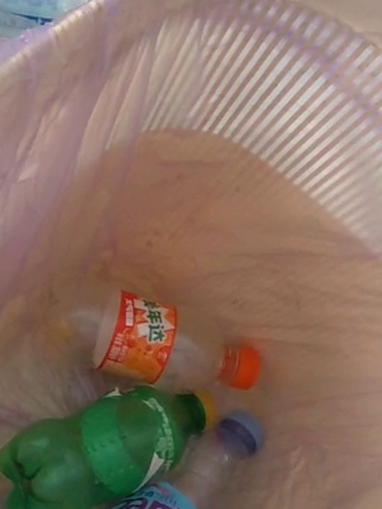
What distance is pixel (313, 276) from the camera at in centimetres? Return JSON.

{"answer_cm": 32.8}

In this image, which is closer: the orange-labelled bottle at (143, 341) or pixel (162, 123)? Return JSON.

{"answer": "pixel (162, 123)"}

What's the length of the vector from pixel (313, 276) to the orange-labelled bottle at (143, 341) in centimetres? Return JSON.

{"answer_cm": 11.7}

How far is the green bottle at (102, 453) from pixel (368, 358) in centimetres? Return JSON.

{"answer_cm": 16.6}

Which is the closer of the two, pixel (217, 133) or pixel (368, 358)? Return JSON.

{"answer": "pixel (217, 133)"}

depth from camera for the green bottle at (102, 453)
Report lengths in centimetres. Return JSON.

{"answer_cm": 32.6}

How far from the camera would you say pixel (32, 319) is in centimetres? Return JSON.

{"answer_cm": 36.7}

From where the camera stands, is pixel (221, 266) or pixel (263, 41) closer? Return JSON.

{"answer": "pixel (263, 41)"}

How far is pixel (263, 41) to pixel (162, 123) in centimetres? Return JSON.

{"answer_cm": 5.9}

